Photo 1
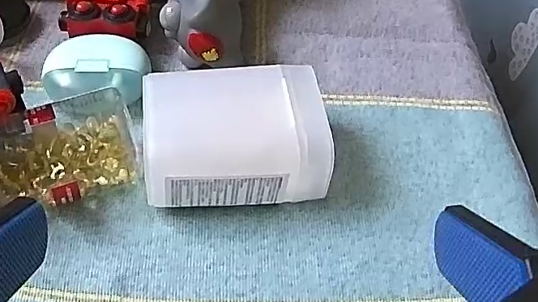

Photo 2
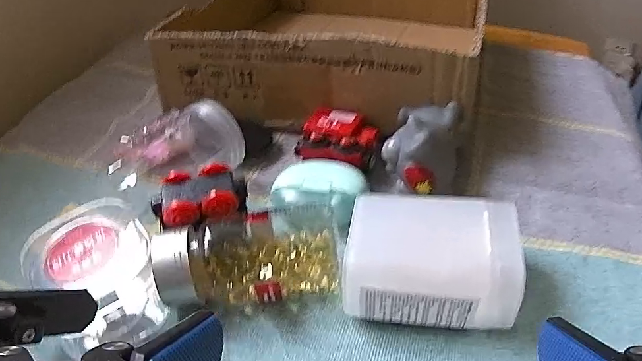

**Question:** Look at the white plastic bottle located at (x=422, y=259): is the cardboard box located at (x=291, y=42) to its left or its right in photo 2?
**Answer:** Left

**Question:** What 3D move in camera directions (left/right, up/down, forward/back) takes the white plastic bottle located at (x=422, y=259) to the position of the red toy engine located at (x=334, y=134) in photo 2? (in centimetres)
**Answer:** 5.0 centimetres to the left; 7.1 centimetres up; 9.9 centimetres forward

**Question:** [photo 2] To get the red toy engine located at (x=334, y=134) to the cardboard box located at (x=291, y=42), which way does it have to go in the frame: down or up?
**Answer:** Up

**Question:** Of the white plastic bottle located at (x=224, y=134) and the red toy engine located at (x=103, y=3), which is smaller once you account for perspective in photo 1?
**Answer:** The red toy engine

